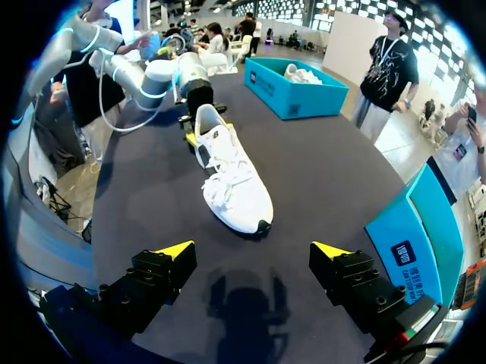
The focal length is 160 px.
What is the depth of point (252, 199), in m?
0.253
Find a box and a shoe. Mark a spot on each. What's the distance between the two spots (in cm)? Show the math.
Box: pixel (292, 100), depth ≈ 43.9 cm
Shoe: pixel (235, 193), depth ≈ 25.4 cm
Gap across the image ≈ 31.9 cm
Depth gap = 43.9 - 25.4 = 18.5 cm
Distance = √(gap across the image² + depth gap²) = √(31.9² + 18.5²) = 36.9 cm
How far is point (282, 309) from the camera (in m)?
0.213
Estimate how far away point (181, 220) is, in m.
0.291
